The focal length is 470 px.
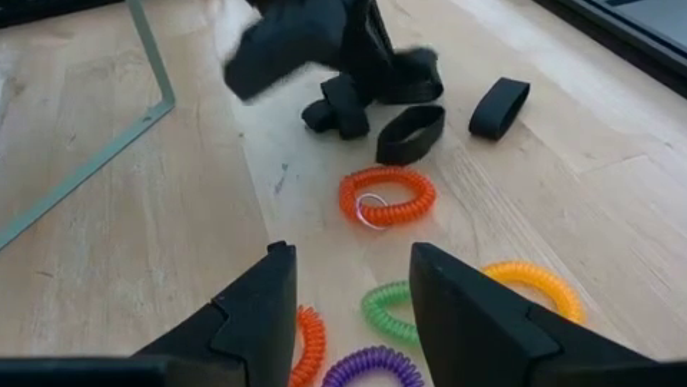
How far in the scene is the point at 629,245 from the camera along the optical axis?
0.252m

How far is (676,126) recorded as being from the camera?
0.313 metres

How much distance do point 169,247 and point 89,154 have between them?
12.3 centimetres

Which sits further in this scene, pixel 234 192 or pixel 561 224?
pixel 234 192

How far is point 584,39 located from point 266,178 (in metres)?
0.290

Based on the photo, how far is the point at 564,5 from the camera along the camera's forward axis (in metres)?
0.416

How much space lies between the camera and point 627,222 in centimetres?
26.3

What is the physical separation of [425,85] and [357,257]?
12.4 centimetres

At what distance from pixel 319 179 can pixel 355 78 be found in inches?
2.66

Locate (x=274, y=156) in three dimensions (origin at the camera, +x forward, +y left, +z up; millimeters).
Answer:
(315, 48, 25)

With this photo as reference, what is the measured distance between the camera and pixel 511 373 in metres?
0.065

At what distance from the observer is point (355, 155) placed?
0.312 m

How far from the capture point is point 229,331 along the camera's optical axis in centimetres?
6.3

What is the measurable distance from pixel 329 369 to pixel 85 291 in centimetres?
14.3

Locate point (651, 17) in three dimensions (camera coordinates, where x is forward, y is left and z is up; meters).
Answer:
(2.087, -1.337, 0.765)

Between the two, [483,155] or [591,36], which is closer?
[483,155]

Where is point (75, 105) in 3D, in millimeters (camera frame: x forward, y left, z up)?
(372, 228, 75)

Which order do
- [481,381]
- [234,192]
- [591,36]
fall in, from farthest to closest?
[591,36]
[234,192]
[481,381]

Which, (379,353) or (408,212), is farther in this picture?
(408,212)

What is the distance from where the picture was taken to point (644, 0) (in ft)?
7.189

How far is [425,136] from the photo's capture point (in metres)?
0.302

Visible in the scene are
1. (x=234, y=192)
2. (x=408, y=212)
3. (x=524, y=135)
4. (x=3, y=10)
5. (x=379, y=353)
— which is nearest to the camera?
(x=379, y=353)

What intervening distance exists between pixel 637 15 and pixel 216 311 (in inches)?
100.87
